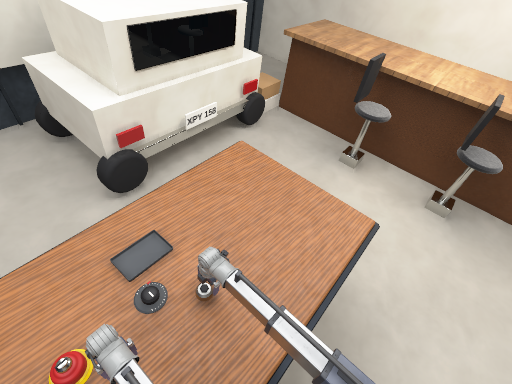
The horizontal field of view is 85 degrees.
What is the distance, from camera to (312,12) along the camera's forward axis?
4396 mm

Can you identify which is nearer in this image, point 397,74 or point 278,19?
point 397,74

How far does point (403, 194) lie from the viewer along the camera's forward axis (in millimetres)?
2951

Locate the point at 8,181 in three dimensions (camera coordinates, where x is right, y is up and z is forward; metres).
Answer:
(-2.147, 0.091, 2.422)

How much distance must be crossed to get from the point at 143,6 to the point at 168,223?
175.7 centimetres

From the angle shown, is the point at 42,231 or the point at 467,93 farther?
the point at 467,93

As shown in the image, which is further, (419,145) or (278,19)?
(278,19)

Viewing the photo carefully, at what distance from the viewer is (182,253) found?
1246 mm

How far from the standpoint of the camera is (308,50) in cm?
327.2

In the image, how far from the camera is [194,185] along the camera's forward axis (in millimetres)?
1550

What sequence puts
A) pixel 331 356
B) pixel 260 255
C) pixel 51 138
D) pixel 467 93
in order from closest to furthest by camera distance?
pixel 331 356 < pixel 260 255 < pixel 467 93 < pixel 51 138

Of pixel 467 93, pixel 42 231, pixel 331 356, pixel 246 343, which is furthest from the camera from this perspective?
pixel 467 93

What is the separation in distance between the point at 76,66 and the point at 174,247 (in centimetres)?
203.2

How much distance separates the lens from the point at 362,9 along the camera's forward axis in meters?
3.946

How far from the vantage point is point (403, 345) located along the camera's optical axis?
1.866m

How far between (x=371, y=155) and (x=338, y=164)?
1.716 feet

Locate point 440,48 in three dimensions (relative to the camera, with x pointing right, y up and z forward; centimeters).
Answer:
(238.5, 185.5, 360.9)

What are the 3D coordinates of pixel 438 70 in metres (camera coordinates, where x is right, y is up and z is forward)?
(1.866, 1.242, 2.855)

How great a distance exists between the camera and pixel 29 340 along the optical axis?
0.945 metres

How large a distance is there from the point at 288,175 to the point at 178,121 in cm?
140.9

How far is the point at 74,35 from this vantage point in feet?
6.828

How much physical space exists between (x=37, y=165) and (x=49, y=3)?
136.0 centimetres

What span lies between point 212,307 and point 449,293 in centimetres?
203.6
